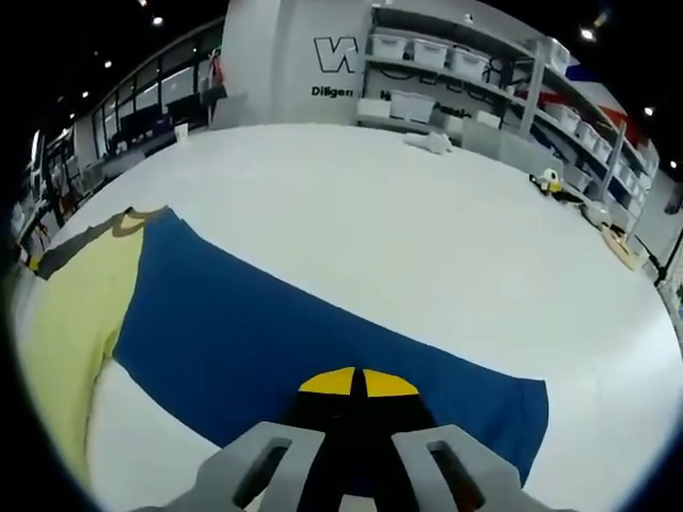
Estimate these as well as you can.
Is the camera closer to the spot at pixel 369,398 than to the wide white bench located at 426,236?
yes
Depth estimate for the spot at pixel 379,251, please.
21 cm
